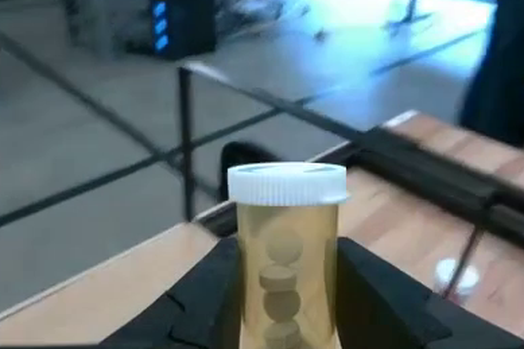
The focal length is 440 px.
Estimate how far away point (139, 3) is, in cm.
319.4
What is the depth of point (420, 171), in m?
0.487
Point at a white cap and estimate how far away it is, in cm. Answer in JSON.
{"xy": [270, 183], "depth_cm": 9.7}
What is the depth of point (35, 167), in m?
2.004
